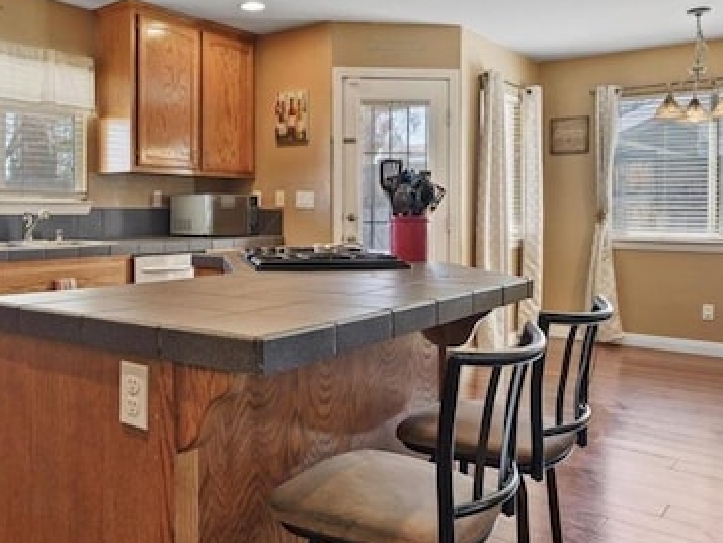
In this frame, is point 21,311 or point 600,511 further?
point 600,511

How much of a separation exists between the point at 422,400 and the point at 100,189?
3181 mm

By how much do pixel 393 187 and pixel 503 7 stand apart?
2884 mm

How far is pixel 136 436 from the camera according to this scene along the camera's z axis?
1263 mm

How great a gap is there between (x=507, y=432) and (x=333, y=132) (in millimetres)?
3937

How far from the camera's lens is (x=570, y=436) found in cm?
179

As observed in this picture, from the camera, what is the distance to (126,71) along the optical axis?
4340mm

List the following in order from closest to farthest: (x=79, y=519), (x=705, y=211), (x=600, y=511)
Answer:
(x=79, y=519) < (x=600, y=511) < (x=705, y=211)

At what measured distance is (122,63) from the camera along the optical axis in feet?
14.3

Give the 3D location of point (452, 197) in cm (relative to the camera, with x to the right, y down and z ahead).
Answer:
(65, -55, 534)

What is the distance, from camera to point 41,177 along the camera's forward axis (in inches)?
165

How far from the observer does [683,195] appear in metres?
6.12

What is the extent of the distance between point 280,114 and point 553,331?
344cm

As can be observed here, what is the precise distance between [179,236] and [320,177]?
1.10m

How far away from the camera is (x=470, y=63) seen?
213 inches

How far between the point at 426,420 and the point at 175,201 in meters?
3.54

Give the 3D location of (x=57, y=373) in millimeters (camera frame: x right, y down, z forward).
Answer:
(-614, 207, 1363)

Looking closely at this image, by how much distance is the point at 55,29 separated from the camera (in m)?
4.23

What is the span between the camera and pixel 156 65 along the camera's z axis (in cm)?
449

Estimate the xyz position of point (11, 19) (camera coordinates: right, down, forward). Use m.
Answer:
(-2.10, -1.52, 3.96)

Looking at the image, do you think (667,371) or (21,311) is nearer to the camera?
(21,311)

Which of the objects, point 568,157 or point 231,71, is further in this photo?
point 568,157

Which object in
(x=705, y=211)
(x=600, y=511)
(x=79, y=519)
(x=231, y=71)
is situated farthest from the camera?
(x=705, y=211)
